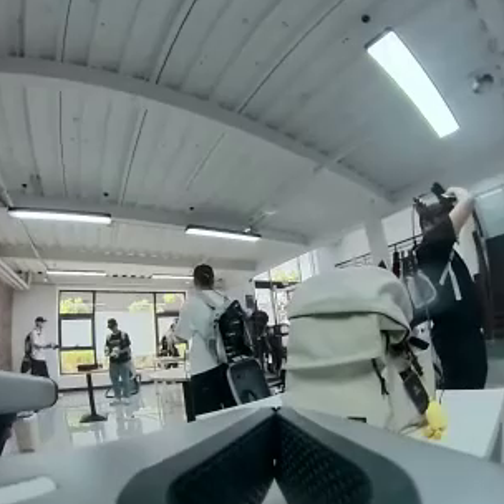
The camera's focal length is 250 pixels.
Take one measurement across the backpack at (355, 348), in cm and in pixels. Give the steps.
Actual size ≈ 30.6 cm
Edge pixels: (288, 345), (413, 351)
Size in the image = sqrt((413 - 288)^2 + (351 - 345)^2) = 125 px
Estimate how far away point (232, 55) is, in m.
1.373
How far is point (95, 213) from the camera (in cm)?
243.3
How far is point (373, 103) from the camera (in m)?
1.932
